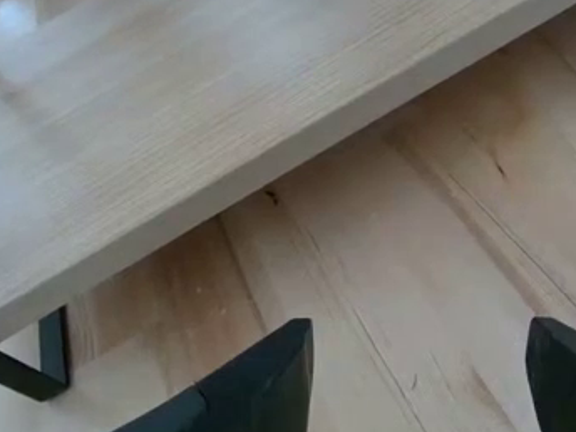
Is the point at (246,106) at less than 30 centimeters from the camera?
Yep
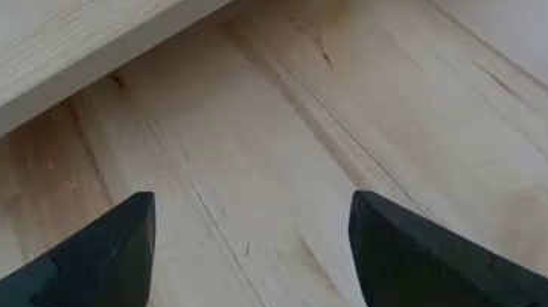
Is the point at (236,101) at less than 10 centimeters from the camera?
Nope
